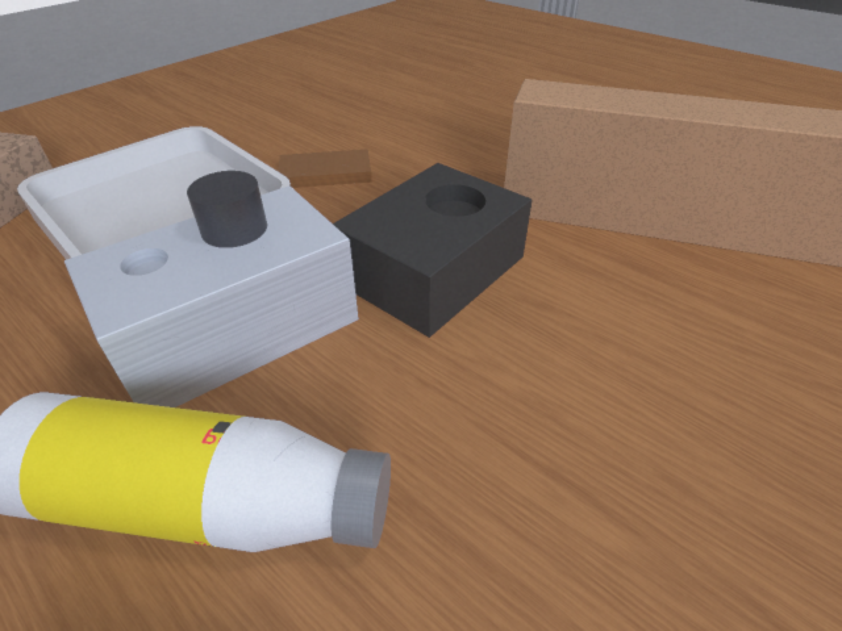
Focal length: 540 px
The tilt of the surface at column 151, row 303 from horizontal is 0 degrees.
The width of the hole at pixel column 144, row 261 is 1.9 cm.
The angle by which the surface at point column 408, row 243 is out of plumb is 90 degrees.
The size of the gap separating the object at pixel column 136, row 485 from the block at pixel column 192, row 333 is 1.0 cm.
